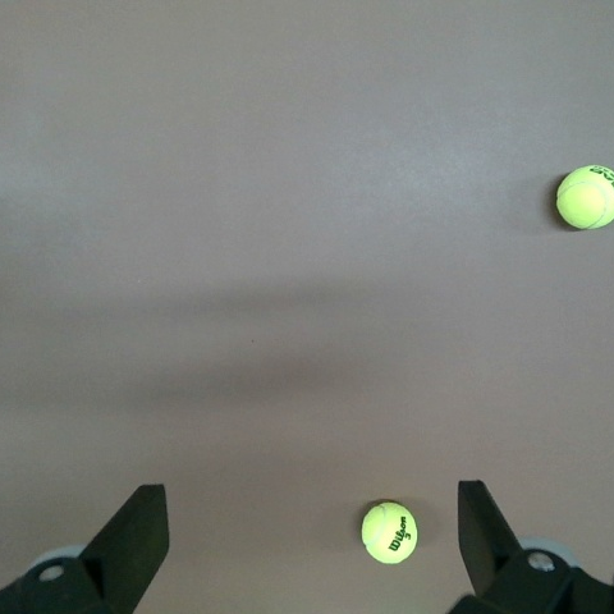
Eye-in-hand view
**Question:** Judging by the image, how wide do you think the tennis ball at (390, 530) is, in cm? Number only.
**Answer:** 6.8

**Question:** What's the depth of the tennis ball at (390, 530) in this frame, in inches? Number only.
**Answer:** 23.0

